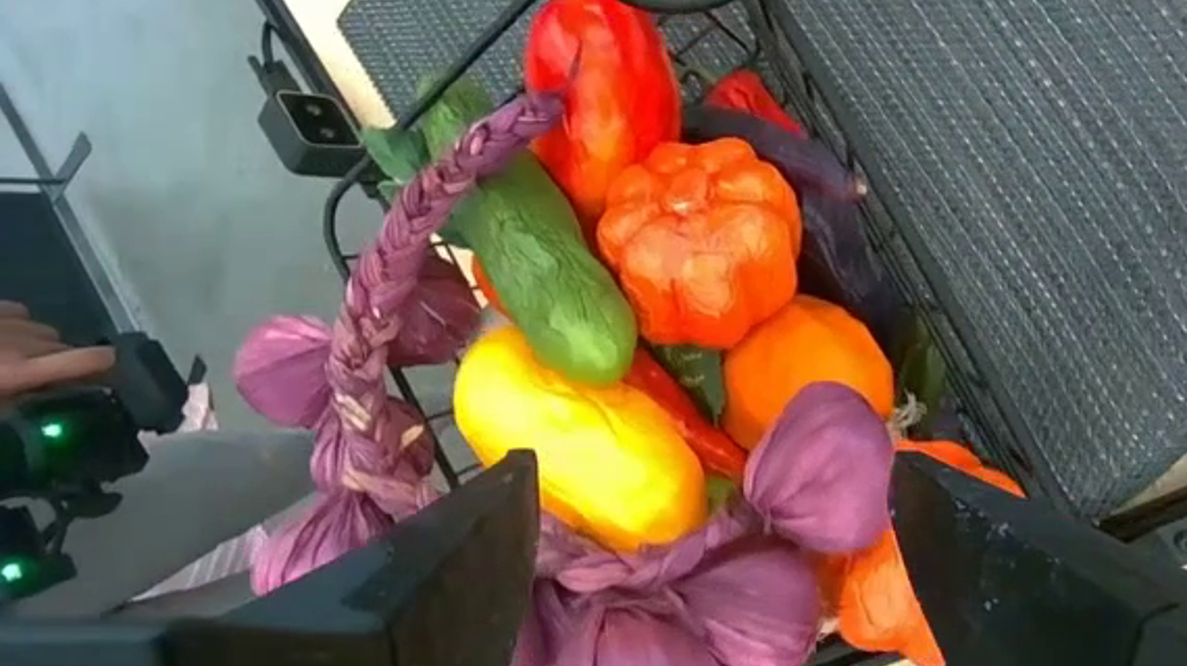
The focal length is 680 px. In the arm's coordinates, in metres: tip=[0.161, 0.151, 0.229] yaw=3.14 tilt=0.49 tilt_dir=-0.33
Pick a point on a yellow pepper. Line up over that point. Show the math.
Yellow pepper: at (584, 427)
Spot straight below the gripper: (910, 306)
Error right in the image ≈ -0.081 m
Error up in the image ≈ -0.027 m
Image right, in the arm's axes = (cos(yaw), sin(yaw)) = (cos(3.14), sin(3.14)) = (-1.000, 0.002)
Image up, in the arm's axes = (-sin(yaw), cos(yaw)) = (-0.002, -1.000)
Move = error right × image right + error up × image up = -0.081 × (-1.000, 0.002) + (-0.027) × (-0.002, -1.000) = (0.081, 0.027) m
Goal = tip + move = (0.161, 0.151) + (0.081, 0.027) = (0.242, 0.178) m
Distance to move = √(0.081² + 0.027²) = 0.085 m
Already lined up (within 0.02 m)? 0.085 ≥ 0.02, so no
